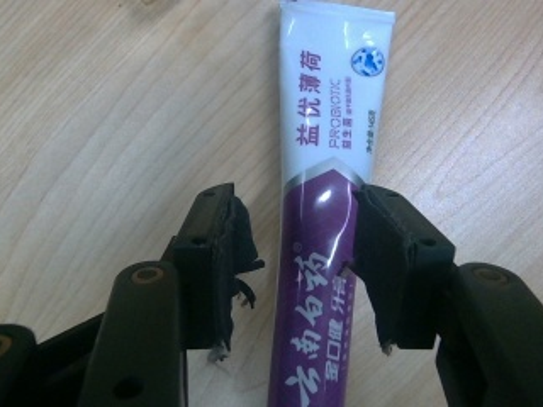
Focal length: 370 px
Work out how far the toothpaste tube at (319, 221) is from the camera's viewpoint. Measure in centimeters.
Approx. 12.7 cm.
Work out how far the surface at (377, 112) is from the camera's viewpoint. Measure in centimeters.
Approx. 13.7 cm.
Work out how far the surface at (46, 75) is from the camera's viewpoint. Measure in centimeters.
Approx. 15.3 cm.
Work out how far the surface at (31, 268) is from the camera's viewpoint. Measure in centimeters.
Approx. 15.5 cm.
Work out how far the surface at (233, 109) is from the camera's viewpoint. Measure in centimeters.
Approx. 15.3 cm.
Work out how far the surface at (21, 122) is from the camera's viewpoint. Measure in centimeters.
Approx. 15.4 cm.
